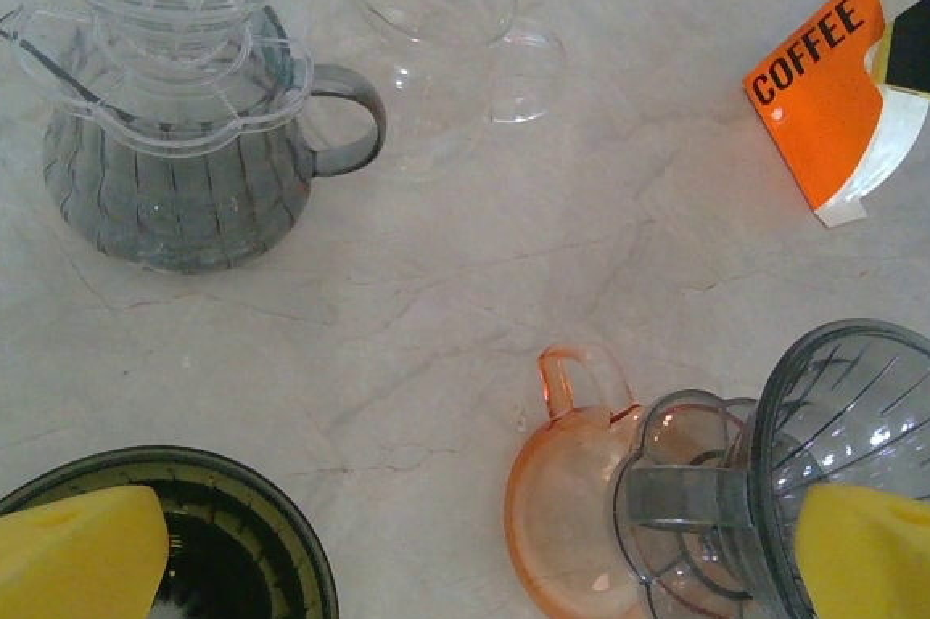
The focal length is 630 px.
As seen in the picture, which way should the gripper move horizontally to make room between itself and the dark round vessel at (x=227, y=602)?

Right

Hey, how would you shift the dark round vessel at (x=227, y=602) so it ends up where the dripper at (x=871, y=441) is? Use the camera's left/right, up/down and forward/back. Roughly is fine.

211 millimetres to the right / 56 millimetres up / 9 millimetres back

